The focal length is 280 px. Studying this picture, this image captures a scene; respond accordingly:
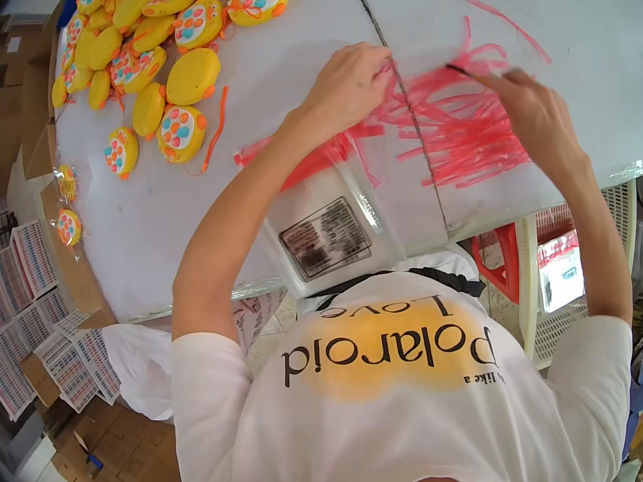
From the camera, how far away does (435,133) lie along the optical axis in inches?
11.45

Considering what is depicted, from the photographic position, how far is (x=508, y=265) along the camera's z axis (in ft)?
1.94

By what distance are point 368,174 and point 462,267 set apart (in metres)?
0.20

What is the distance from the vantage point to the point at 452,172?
29.9cm

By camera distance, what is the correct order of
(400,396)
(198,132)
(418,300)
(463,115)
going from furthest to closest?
(198,132) → (463,115) → (418,300) → (400,396)

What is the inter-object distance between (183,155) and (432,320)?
374 millimetres

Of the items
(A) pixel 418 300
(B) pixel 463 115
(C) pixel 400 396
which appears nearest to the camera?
(C) pixel 400 396

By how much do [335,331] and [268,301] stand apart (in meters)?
0.71

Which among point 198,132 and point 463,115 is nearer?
point 463,115

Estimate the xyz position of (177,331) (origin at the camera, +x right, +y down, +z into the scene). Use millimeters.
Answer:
(-137, 83, 222)

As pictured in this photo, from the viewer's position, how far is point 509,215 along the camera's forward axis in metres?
0.30

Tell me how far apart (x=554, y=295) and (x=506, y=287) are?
173 mm

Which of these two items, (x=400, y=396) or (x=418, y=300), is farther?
(x=418, y=300)

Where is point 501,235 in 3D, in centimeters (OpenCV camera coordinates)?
(44.2, -1.5, 57.2)

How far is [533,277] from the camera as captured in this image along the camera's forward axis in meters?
0.40

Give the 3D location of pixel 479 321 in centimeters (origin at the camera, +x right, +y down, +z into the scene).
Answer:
(12.9, 6.7, 19.2)

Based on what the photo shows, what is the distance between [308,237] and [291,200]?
6.9cm

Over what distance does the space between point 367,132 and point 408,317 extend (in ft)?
0.69

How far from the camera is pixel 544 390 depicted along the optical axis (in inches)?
5.39

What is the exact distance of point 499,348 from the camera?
178 mm

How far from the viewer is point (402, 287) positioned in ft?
0.89

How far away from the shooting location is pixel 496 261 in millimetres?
988
